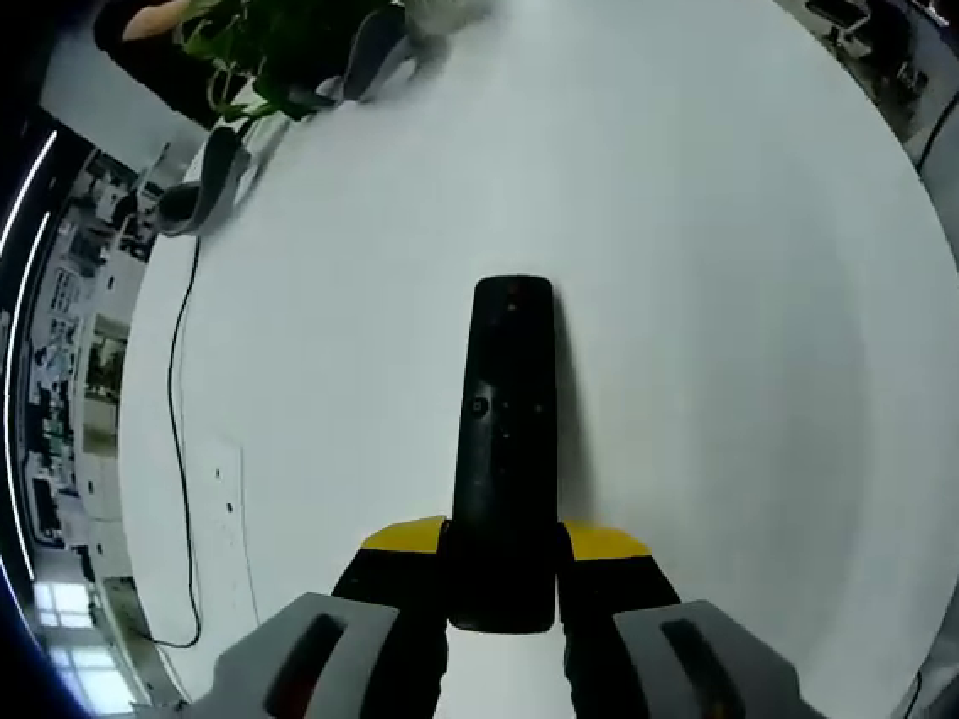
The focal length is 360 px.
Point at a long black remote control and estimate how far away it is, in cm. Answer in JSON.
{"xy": [502, 529], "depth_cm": 10.6}
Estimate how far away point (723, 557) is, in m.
0.121
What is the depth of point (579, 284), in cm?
17.3
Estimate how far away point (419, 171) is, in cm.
22.6
